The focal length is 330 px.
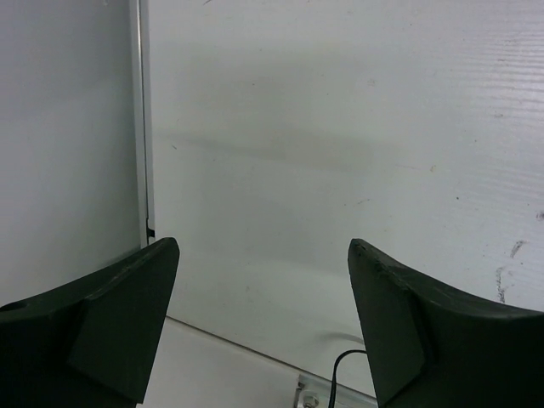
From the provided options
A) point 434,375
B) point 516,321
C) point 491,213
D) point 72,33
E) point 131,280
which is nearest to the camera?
point 516,321

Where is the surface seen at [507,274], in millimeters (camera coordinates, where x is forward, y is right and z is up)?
(194, 138, -39)

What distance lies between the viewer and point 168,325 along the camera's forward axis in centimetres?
32.0

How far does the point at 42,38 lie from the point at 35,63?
20 millimetres

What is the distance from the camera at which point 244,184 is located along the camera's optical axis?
0.812 ft

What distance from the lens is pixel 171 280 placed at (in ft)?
0.470

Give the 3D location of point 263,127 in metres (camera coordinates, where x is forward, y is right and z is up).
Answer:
(0.227, -0.007, 0.055)

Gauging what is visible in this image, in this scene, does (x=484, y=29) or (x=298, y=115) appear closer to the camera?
(x=484, y=29)

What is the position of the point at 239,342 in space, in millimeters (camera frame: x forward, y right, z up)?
(299, -32, -121)

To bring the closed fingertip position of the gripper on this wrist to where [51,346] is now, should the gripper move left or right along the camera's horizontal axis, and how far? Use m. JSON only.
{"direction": "left", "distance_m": 0.040}

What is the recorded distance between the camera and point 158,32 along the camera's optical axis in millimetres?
238

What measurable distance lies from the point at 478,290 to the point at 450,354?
6.69 inches

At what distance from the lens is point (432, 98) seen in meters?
0.183

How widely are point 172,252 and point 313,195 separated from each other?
113 millimetres

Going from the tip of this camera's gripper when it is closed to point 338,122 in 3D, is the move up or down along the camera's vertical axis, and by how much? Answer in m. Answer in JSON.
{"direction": "up", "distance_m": 0.070}

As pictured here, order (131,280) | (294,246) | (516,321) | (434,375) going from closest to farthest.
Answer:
(516,321), (434,375), (131,280), (294,246)

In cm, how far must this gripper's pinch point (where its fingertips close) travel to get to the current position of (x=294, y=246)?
9.9

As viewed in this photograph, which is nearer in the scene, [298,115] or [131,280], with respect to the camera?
[131,280]

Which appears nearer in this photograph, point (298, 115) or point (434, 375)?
point (434, 375)

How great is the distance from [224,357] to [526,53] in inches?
11.80

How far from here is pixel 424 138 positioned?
19.0 cm

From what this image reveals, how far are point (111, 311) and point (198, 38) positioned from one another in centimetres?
19.9

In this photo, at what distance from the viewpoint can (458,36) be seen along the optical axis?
0.556 ft

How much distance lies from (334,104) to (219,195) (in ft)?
0.363

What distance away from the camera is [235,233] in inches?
10.38

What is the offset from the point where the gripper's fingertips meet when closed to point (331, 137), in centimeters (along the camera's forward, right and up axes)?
(6.2, 4.2, 6.2)

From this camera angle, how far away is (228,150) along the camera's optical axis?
0.244m
